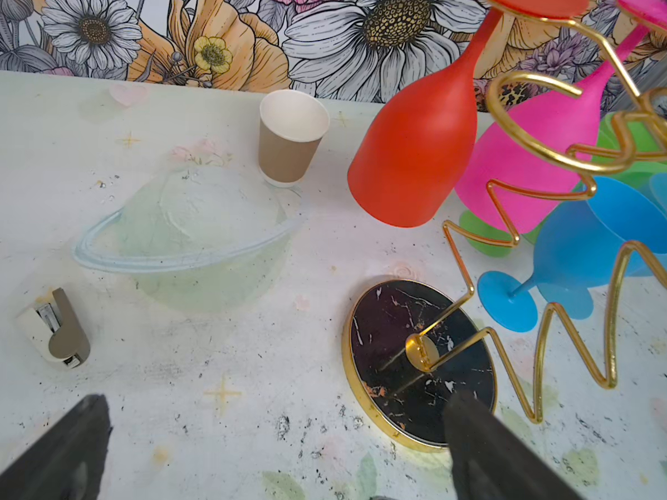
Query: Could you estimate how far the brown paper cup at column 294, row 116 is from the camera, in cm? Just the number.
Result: 46.8
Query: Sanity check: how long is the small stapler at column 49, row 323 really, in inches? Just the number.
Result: 2.4
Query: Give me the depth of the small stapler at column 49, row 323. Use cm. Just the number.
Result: 32.5
